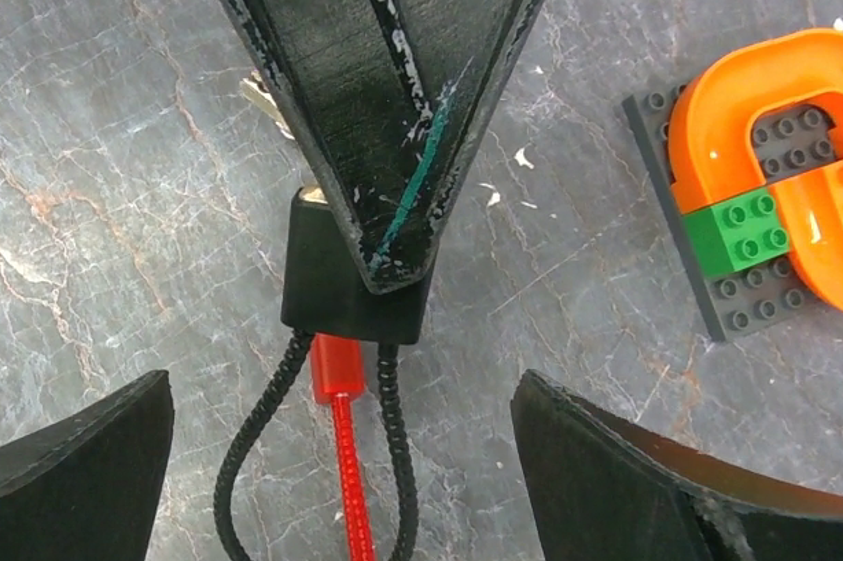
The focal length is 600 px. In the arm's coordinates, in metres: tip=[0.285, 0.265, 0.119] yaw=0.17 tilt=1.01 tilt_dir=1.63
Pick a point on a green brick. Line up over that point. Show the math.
Green brick: at (739, 237)
Spot straight below the gripper: (309, 381)
Error right in the picture ≈ 0.192 m
Error up in the picture ≈ 0.064 m
Picture right, in the arm's axes = (cos(yaw), sin(yaw)) = (cos(0.17), sin(0.17)) = (0.986, 0.169)
Picture up, in the arm's axes = (-sin(yaw), cos(yaw)) = (-0.169, 0.986)
Move = error right × picture right + error up × picture up = 0.192 × (0.986, 0.169) + 0.064 × (-0.169, 0.986) = (0.178, 0.096) m
Target = tip + move = (0.285, 0.265) + (0.178, 0.096) = (0.463, 0.361) m
Length of the move = √(0.178² + 0.096²) = 0.202 m
Lined up before moving (within 0.02 m)? 0.202 ≥ 0.02, so no
